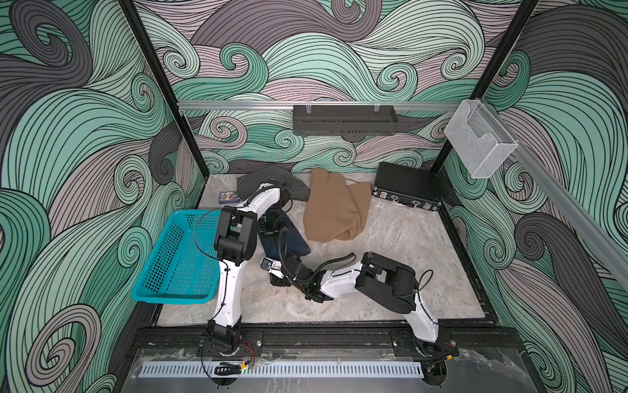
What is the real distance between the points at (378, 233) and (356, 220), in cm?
11.8
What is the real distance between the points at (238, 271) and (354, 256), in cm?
30.8
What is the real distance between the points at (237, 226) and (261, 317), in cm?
37.1
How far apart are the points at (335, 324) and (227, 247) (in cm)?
48.2
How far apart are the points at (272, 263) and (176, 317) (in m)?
0.386
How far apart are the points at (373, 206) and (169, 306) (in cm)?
89.8
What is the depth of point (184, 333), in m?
0.782
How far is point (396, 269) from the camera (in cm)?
53.7
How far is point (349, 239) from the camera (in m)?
0.986
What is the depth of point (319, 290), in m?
0.671
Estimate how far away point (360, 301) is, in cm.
83.6
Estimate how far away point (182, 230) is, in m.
0.988
